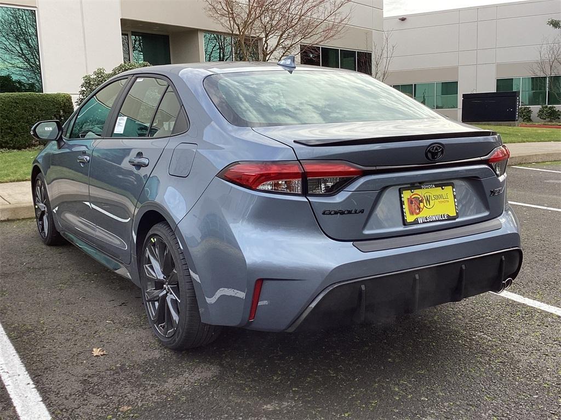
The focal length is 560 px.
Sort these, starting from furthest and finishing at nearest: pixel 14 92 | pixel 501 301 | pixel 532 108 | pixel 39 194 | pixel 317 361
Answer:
pixel 532 108, pixel 14 92, pixel 39 194, pixel 501 301, pixel 317 361

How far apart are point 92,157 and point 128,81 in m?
0.58

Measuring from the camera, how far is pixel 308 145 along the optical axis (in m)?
2.50

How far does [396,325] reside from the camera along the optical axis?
11.3 feet

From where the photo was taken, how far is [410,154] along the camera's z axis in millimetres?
2604

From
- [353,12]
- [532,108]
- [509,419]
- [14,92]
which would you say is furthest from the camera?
[532,108]

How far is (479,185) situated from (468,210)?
0.50ft

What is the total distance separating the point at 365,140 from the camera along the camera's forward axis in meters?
2.54

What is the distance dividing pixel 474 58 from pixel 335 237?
3580cm

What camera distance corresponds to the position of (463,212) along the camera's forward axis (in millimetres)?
2838

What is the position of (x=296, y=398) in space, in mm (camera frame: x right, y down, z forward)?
(76, 891, 2629)

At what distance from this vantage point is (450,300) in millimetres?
2762

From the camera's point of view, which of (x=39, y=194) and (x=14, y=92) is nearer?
(x=39, y=194)

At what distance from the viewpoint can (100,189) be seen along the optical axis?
3781 mm

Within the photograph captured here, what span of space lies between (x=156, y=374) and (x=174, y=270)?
55 centimetres

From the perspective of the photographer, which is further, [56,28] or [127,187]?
[56,28]

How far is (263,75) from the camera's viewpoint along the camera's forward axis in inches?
133

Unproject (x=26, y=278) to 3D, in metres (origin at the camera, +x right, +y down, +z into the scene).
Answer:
(-2.05, 0.56, 4.50)

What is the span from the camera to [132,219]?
333cm

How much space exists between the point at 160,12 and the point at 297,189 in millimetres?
15823

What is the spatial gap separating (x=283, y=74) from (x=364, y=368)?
5.95ft

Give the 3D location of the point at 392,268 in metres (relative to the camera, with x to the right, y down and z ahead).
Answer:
(0.51, 0.27, 2.53)

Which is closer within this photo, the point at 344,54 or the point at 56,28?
the point at 56,28
